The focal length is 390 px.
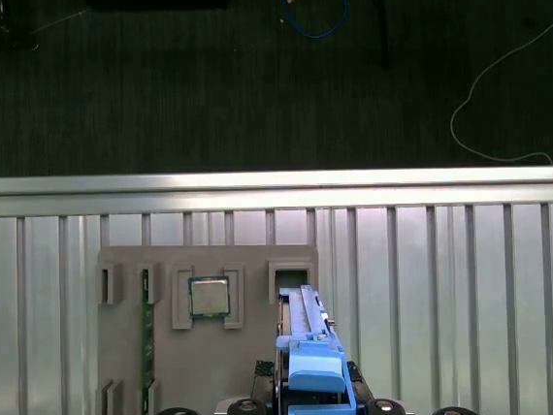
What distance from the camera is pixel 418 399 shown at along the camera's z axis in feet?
1.214

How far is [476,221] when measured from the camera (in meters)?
0.377

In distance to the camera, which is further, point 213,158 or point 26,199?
point 213,158

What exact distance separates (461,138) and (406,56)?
0.312 m

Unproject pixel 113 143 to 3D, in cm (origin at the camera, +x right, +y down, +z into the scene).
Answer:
(-49.4, -19.6, 118.0)

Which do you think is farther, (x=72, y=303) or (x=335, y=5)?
(x=335, y=5)

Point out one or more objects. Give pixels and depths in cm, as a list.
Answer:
- CPU [209,297]: 34.8 cm

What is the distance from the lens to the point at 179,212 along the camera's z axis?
0.372m

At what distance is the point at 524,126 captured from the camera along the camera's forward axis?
1209 millimetres

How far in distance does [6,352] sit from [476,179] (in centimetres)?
48.4

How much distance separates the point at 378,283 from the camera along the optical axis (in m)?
0.373

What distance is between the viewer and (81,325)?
1.203 feet

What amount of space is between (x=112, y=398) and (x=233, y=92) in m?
1.000

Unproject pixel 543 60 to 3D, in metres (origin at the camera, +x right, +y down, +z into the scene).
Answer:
(0.876, -0.482, 1.221)

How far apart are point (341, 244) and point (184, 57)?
1017mm

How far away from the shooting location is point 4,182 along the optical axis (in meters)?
0.369

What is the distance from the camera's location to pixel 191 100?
118.7cm
